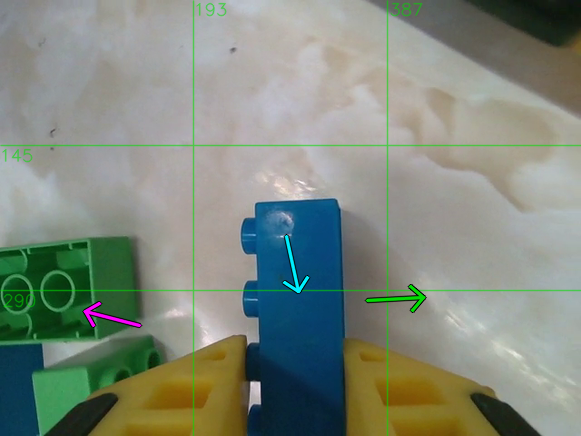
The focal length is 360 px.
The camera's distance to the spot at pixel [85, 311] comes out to 4.8 inches.
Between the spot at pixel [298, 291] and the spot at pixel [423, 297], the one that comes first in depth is the spot at pixel [298, 291].
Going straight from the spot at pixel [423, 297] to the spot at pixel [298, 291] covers 1.9 inches.
